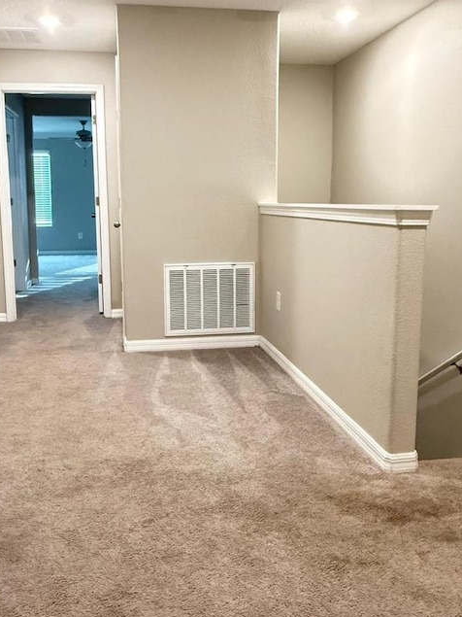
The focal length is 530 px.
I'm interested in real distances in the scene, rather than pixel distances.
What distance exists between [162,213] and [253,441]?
1.81m

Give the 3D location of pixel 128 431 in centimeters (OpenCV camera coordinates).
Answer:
(-47, 56, 244)

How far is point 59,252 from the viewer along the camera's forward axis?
10.4 m

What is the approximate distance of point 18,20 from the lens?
137 inches

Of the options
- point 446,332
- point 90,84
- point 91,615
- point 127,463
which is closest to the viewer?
point 91,615

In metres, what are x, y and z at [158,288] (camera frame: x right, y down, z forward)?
(-0.51, -0.14, 3.65)

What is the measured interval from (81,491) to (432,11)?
3470mm

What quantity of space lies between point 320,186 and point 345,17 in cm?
174

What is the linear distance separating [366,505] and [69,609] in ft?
3.31

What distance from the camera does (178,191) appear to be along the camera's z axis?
140 inches

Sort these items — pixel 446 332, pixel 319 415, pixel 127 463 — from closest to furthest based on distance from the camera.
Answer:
pixel 127 463
pixel 319 415
pixel 446 332

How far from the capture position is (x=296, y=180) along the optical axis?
507cm

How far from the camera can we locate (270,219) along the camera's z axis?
347cm

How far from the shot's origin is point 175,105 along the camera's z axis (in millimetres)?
3444

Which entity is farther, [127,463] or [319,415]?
[319,415]

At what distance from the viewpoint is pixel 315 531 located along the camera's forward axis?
1.74 meters

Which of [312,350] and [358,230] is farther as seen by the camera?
[312,350]

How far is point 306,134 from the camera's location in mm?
4999

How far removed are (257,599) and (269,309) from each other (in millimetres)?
2304

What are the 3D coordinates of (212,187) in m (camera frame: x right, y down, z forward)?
(-0.13, -0.84, 3.60)

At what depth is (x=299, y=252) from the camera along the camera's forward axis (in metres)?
2.96

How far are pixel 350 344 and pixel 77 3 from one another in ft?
8.80
